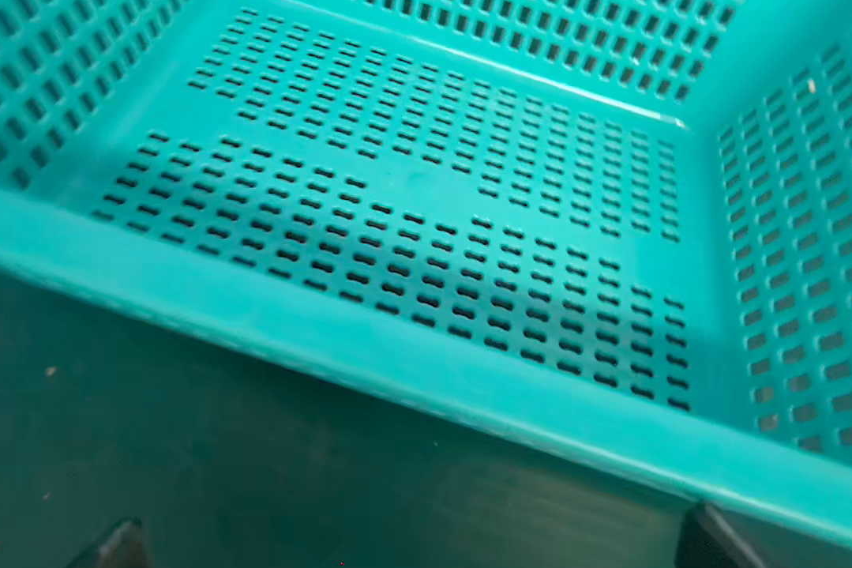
sideways offset of the teal basket @ column 480, row 113 from fingertips ... Right 0.040 meters.
fingertip plane to the teal basket @ column 480, row 113 ... 0.209 meters.
